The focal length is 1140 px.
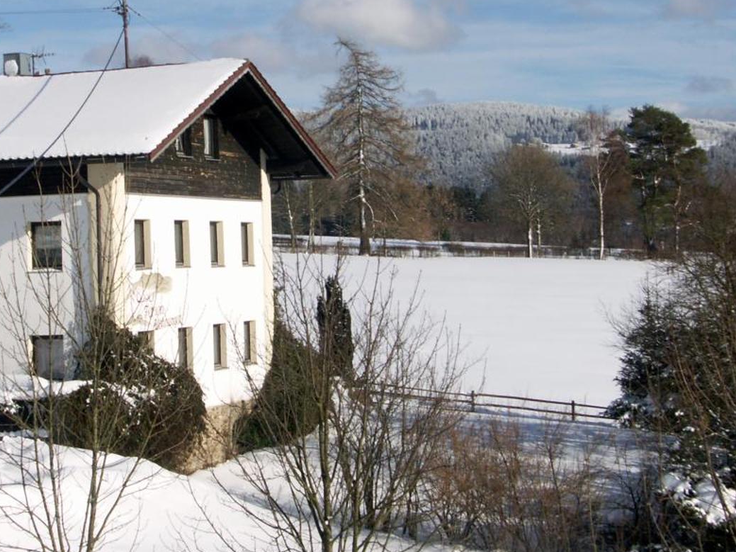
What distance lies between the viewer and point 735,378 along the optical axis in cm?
1057

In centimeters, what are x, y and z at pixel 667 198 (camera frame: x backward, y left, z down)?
(-7705, -1953, -519)

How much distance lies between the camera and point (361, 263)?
6143 centimetres

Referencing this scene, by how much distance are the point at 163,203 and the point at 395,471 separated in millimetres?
17516

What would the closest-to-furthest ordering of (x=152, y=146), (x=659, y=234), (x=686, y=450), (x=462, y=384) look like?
(x=686, y=450) < (x=152, y=146) < (x=462, y=384) < (x=659, y=234)

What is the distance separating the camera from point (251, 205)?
31.7m

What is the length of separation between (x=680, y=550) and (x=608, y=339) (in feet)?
124

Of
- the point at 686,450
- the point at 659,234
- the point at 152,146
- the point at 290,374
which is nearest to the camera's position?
the point at 290,374

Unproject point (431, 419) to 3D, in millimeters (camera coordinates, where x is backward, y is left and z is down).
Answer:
(-12402, -653, 1518)

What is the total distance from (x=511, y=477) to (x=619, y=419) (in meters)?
8.24

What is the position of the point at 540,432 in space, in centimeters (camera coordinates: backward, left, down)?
(-3156, -455, 416)

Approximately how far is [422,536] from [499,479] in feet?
6.87

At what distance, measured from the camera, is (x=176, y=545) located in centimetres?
1804

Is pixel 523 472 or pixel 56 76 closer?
pixel 523 472

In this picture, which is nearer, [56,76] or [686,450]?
[686,450]

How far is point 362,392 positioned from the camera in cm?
1050

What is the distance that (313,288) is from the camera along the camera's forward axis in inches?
1047

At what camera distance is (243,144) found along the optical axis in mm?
31478

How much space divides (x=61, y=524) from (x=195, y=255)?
17832mm

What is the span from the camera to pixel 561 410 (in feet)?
114

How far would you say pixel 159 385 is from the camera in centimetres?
2294

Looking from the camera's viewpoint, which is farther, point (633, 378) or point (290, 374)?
point (633, 378)

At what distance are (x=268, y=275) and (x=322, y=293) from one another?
67.6 ft
